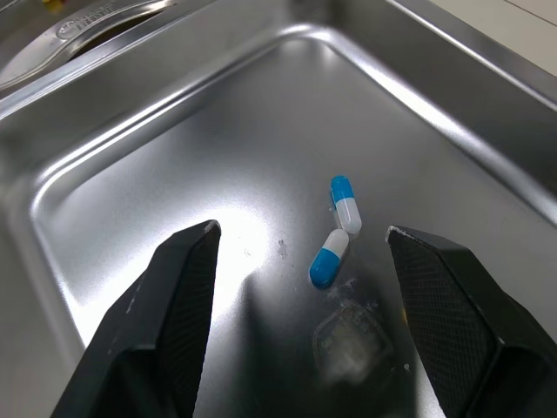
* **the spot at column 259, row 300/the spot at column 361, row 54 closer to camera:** spot at column 259, row 300
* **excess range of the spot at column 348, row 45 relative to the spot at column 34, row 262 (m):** 0.037
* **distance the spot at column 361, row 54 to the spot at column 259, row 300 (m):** 0.126
